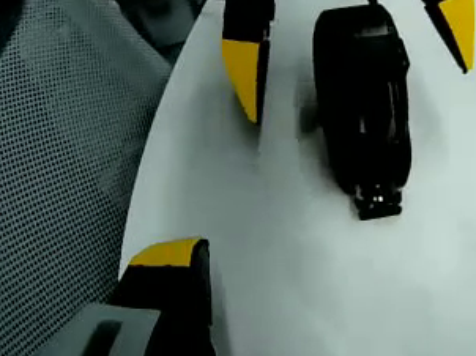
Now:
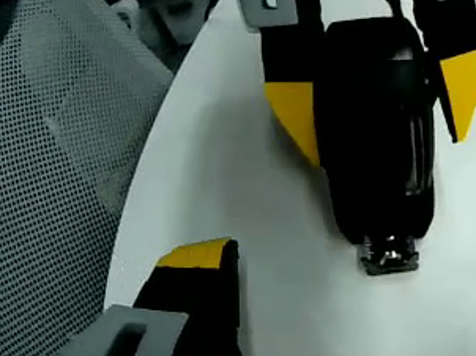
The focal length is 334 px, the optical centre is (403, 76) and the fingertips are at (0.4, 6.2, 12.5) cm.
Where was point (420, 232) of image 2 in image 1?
[400, 180]
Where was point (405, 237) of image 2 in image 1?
[389, 184]
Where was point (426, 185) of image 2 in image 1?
[403, 135]
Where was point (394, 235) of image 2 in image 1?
[382, 187]
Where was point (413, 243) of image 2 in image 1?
[396, 189]
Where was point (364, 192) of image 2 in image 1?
[356, 148]
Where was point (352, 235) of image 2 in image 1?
[345, 184]
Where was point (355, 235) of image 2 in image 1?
[348, 184]
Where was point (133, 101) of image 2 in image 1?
[135, 95]
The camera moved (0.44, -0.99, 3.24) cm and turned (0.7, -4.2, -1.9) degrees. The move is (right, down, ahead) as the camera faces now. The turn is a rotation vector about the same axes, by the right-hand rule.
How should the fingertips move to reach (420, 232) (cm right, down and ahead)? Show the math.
In image 1: (400, 180)
Lens distortion: too large to triangulate
Depth by eye ~ 14.1 cm
Right of the camera ~ 0.7 cm
Down from the camera ~ 7.1 cm
Offset = (right, down, depth) - fingertips = (0.7, 7.1, 14.1) - (0.4, 6.2, 12.5) = (0.3, 0.9, 1.6) cm
Between the fingers? no
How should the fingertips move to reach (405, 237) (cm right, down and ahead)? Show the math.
In image 1: (389, 184)
Lens distortion: too large to triangulate
Depth by eye ~ 13.7 cm
Right of the camera ~ 0.1 cm
Down from the camera ~ 7.2 cm
Offset = (right, down, depth) - fingertips = (0.1, 7.2, 13.7) - (0.4, 6.2, 12.5) = (-0.3, 1.0, 1.2) cm
Between the fingers? maybe
